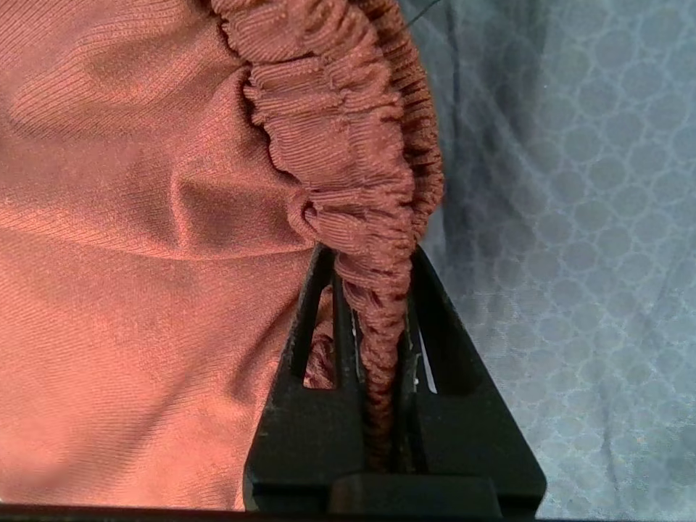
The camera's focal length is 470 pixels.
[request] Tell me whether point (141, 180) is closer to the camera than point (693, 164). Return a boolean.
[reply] false
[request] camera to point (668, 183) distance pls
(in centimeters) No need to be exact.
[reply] roughly 10 cm
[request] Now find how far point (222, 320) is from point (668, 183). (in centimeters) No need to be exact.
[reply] roughly 11 cm
